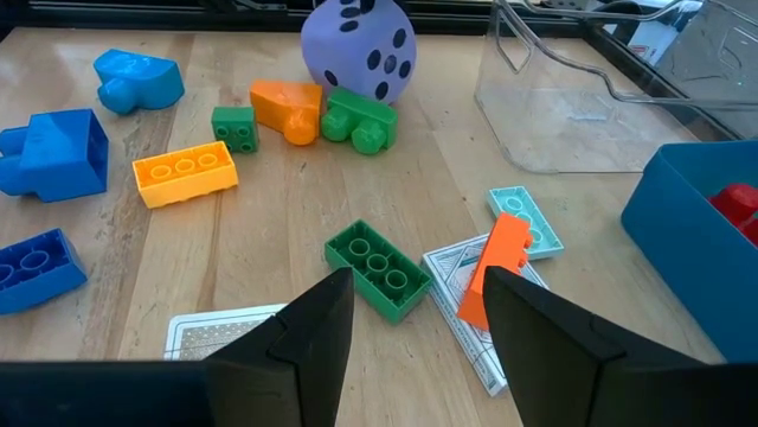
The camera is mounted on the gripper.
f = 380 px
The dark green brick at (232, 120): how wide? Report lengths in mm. around 33 millimeters
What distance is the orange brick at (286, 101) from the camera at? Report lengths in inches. around 12.8 inches
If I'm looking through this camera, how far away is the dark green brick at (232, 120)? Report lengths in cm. around 29.8 centimeters
